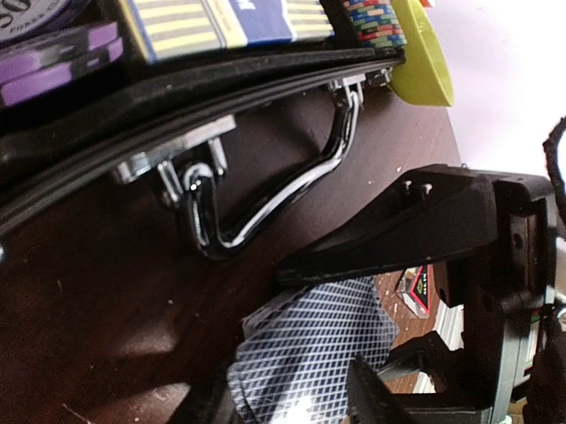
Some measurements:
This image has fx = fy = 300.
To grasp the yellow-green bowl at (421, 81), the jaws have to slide right.
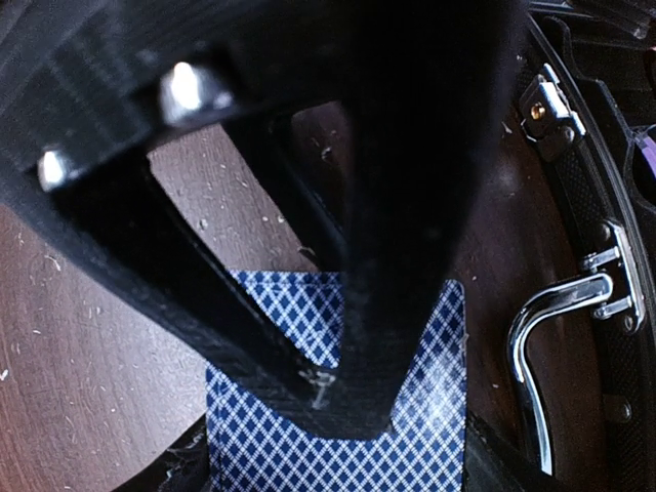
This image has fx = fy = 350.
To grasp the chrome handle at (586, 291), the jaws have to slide right.
